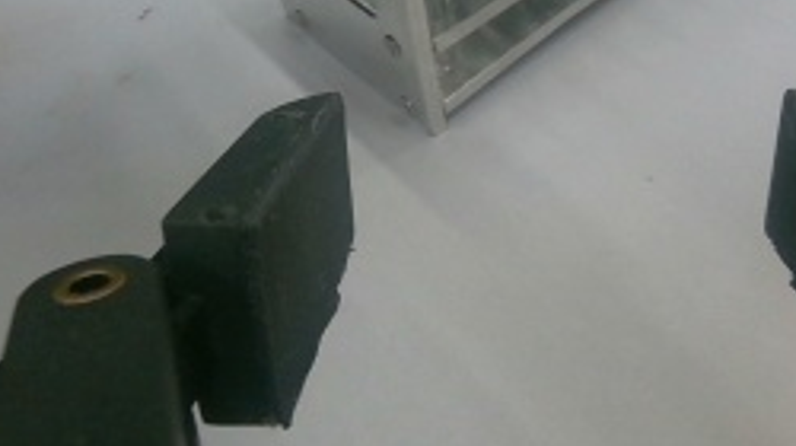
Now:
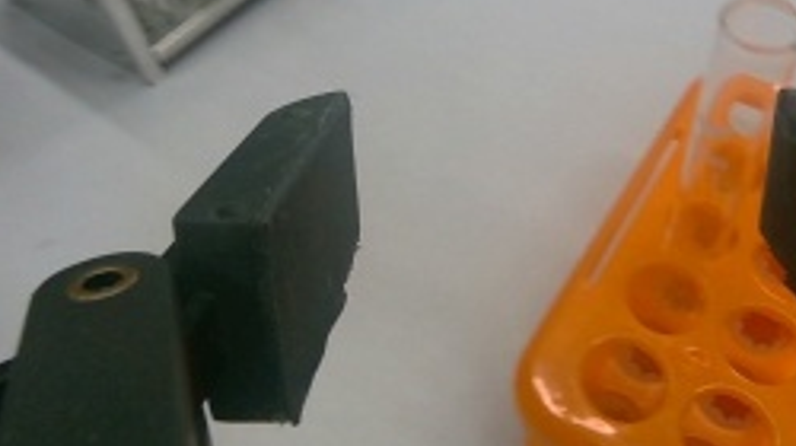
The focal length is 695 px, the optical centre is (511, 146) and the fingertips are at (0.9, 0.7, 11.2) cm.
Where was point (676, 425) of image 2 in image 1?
out of view
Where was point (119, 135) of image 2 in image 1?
[401, 188]
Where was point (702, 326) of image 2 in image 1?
out of view
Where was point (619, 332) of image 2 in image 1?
out of view
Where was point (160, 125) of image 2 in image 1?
[445, 185]
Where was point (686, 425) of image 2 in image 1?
out of view
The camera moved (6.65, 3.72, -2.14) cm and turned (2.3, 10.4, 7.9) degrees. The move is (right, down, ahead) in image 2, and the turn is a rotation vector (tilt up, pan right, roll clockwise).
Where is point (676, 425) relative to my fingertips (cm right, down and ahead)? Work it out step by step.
Match in image 1: out of view, so can't triangulate
Estimated depth ≈ 13.9 cm
Right of the camera = (x − centre x) × depth / focal length = (676 − 511) × 13.9 / 695 = 3.3 cm
Down from the camera = (y − centre y) × depth / focal length = (425 − 146) × 13.9 / 695 = 5.6 cm
Offset = (right, down, depth) − fingertips = (3.3, 5.6, 13.9) − (0.9, 0.7, 11.2) = (2.4, 4.9, 2.7) cm
Is that point where the fingertips would close? no
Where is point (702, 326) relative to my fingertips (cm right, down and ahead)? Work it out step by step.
Match in image 1: out of view, so can't triangulate
Estimated depth ≈ 15.3 cm
Right of the camera = (x − centre x) × depth / focal length = (702 − 511) × 15.3 / 695 = 4.2 cm
Down from the camera = (y − centre y) × depth / focal length = (326 − 146) × 15.3 / 695 = 4.0 cm
Offset = (right, down, depth) − fingertips = (4.2, 4.0, 15.3) − (0.9, 0.7, 11.2) = (3.3, 3.3, 4.1) cm
Is that point where the fingertips would close? no
